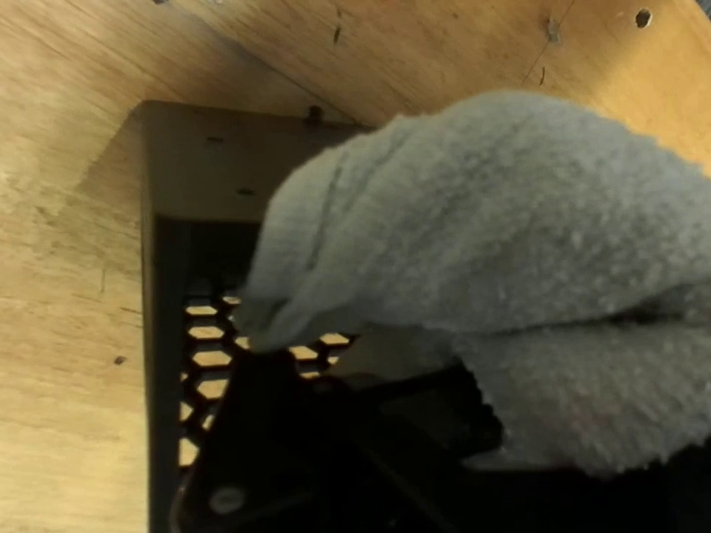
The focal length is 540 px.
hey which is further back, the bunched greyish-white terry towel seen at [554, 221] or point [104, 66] Point [104, 66] lies farther out.
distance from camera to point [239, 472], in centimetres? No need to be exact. The camera is 9 cm from point [239, 472].
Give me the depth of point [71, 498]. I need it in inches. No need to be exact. It's 10 in away.
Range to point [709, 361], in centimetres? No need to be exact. That's 7 cm.
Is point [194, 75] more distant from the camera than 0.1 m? yes
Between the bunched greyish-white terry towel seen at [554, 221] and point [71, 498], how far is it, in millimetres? Best guess: 269 mm.
